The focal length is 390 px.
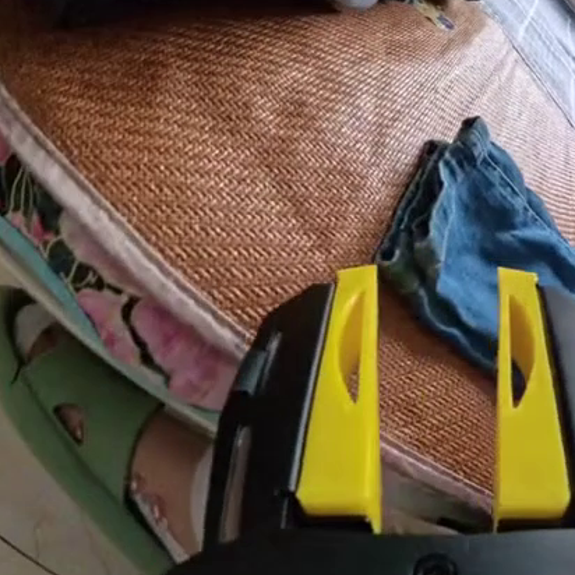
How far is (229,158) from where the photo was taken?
43.3 cm

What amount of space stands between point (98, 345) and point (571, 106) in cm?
185.4

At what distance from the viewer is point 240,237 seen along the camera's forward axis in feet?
1.357

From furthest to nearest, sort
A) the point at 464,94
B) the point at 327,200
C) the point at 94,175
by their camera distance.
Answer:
the point at 464,94, the point at 327,200, the point at 94,175

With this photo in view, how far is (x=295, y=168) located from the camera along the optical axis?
1.533 feet

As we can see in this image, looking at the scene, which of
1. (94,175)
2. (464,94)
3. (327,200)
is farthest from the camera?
(464,94)

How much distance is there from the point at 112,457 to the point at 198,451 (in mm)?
147

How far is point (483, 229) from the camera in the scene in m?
0.531

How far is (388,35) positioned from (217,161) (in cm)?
52.7

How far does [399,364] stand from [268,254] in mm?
206

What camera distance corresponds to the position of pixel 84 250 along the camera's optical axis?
38.2cm

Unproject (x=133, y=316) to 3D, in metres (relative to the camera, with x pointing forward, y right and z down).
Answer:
(0.407, -0.161, 0.029)

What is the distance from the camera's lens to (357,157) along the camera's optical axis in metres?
0.516

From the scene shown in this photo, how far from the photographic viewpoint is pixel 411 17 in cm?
78.4

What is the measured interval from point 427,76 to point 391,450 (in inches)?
27.26

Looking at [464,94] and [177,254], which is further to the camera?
[464,94]

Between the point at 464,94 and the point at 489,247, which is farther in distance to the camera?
the point at 464,94

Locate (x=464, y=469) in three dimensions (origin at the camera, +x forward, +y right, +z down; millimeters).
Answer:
(459, 220, 251)

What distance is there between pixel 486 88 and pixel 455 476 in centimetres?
91.9

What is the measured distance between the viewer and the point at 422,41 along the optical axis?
750 millimetres

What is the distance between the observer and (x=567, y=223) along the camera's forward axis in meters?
0.833

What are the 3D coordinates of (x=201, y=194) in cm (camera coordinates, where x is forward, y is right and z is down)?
(40.3, -9.0, -9.1)

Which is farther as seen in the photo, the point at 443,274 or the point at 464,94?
the point at 464,94
